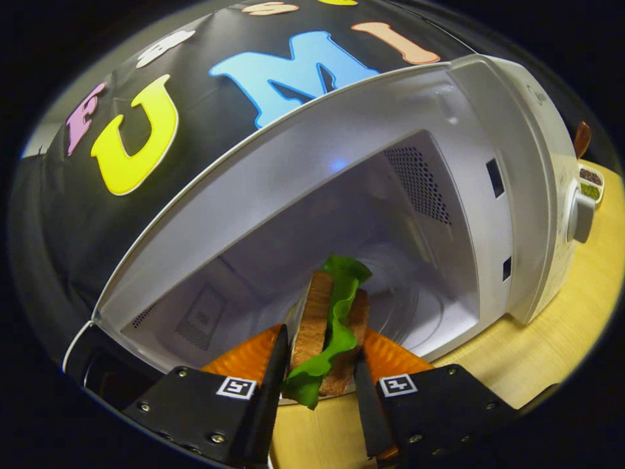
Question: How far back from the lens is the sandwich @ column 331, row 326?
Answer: Approximately 102 mm.

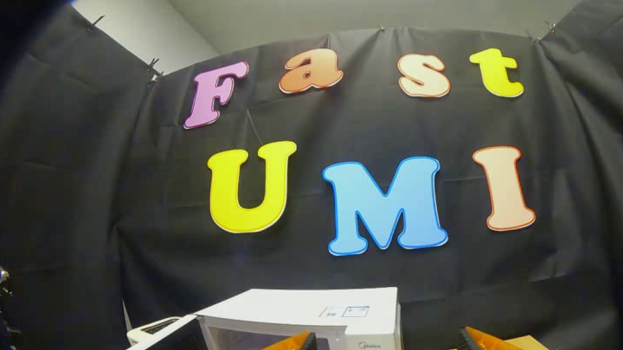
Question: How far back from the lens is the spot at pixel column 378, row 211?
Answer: Approximately 771 mm.

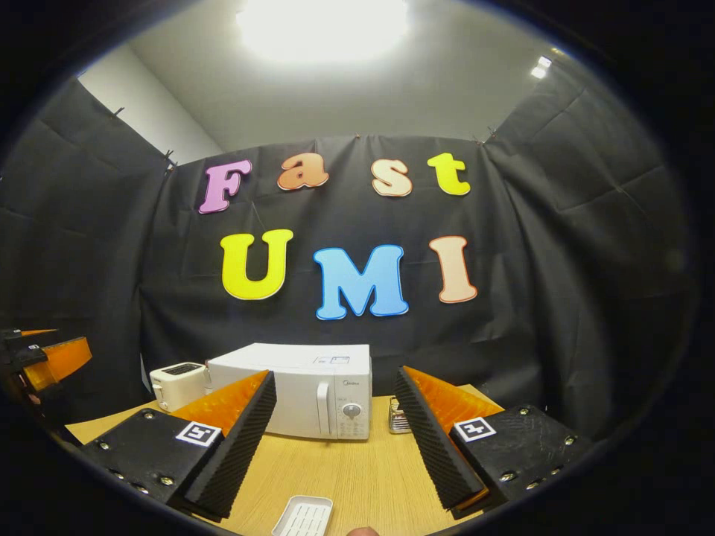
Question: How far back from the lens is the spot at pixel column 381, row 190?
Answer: Approximately 1001 mm.

